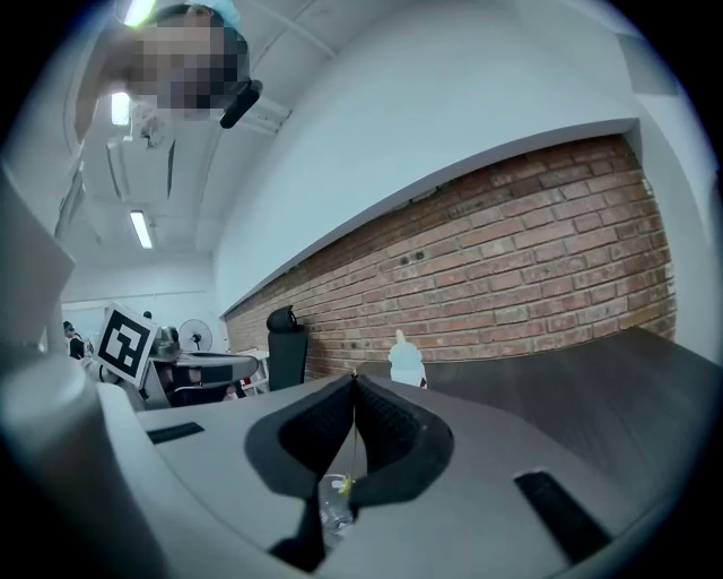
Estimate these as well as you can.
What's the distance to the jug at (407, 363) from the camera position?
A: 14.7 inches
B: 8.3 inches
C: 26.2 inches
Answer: A
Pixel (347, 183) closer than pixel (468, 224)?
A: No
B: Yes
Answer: A
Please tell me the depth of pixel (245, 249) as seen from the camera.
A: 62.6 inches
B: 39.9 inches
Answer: A
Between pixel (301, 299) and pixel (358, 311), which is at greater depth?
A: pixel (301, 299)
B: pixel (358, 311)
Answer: A
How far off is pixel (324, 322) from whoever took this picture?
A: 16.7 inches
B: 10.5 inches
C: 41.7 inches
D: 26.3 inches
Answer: C
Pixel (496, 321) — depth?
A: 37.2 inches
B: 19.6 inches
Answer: B
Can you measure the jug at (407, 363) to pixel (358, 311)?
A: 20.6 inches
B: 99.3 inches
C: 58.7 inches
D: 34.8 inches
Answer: A
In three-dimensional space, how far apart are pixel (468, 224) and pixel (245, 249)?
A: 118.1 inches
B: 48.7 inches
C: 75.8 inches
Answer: C
